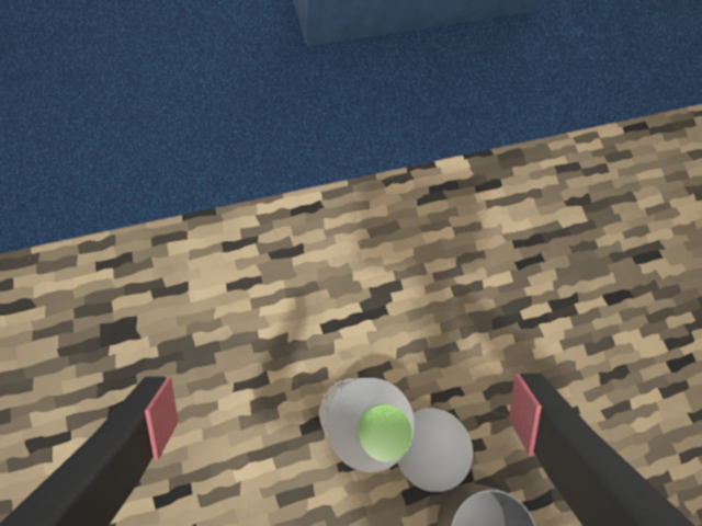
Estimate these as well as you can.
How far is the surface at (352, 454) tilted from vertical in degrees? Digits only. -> 27
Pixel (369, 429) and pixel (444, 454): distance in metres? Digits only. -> 0.13
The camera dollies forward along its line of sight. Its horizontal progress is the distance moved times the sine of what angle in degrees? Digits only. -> 17
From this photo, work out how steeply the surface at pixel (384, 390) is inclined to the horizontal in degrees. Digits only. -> 63
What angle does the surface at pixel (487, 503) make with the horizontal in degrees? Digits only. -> 0
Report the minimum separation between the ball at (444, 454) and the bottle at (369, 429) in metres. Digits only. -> 0.01
